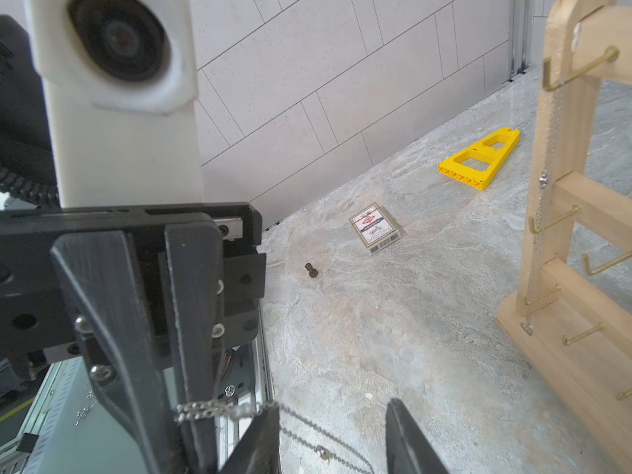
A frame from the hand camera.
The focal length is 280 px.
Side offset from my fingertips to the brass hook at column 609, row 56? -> Right 4.8 inches
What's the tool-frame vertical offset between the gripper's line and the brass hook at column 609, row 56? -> Up 4.1 inches
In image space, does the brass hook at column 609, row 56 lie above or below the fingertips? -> Above
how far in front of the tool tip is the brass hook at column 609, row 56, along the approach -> About 3.3 inches
